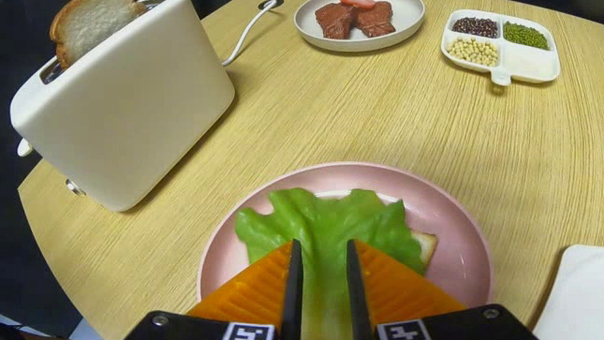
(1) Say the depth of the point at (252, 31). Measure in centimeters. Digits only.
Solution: 49.2
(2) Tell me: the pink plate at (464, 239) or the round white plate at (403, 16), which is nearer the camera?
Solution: pink plate
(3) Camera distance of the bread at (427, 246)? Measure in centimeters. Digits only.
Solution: 19.4
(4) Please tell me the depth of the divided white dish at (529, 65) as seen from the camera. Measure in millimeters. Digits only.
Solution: 270
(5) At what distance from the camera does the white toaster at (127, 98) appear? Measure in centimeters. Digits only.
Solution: 23.9
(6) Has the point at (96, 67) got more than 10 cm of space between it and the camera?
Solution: Yes
